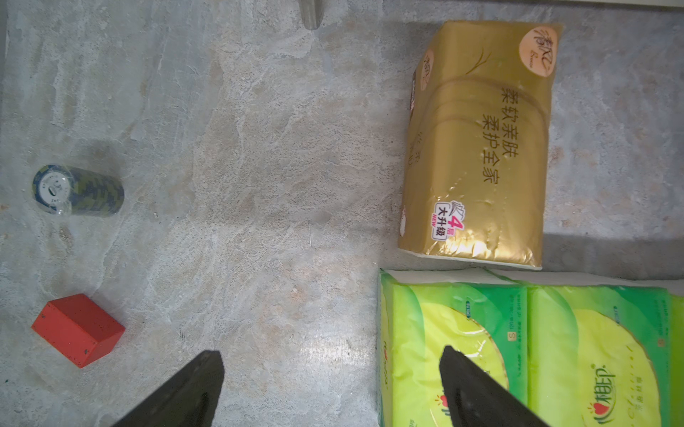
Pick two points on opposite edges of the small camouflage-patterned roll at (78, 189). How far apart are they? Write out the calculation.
Real span ≈ 3.7 cm
Opposite edges: (75, 214), (81, 168)
Span in the image = √((81 − 75)² + (214 − 168)²) = 46 px
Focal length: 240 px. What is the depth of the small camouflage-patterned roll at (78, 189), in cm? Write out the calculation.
Depth = focal length × real span ÷ span in the image = 240 × 3.7 ÷ 46 = 19.3 cm
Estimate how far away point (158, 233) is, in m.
0.235
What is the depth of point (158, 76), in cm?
23.6
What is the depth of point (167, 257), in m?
0.234
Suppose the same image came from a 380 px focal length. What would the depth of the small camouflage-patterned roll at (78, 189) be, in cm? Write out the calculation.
Depth = focal length × real span ÷ span in the image = 380 × 3.7 ÷ 46 = 30.6 cm
